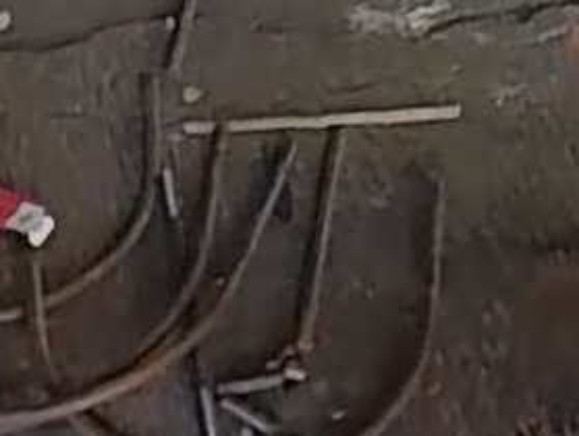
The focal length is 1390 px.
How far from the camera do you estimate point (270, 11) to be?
1.221 m

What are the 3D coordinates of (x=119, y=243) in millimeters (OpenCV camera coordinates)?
(-122, 19, 1014)

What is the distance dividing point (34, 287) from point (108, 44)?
29.9 cm

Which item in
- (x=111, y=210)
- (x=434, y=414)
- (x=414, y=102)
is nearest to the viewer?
(x=434, y=414)

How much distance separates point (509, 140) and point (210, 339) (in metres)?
0.333

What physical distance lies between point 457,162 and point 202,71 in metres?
0.225

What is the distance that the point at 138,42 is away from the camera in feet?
3.923

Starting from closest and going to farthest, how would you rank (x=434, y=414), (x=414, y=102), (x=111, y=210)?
1. (x=434, y=414)
2. (x=111, y=210)
3. (x=414, y=102)

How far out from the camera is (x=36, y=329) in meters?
0.955

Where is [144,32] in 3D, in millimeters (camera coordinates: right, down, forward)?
(-123, -158, 1209)

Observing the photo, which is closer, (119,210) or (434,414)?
(434,414)

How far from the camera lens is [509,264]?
1.031 meters

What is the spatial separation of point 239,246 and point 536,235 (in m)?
0.229

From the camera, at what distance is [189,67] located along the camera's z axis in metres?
1.160

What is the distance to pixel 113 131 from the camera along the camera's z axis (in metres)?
1.120

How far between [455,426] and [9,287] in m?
0.336

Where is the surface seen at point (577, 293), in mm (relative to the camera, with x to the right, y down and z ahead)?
(212, 56, 1011)

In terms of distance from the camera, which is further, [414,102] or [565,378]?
[414,102]

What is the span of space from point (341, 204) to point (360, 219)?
19 millimetres

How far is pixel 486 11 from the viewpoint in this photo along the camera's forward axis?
4.130 feet

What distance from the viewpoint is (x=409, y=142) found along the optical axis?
112.3 cm

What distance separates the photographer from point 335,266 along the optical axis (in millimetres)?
998
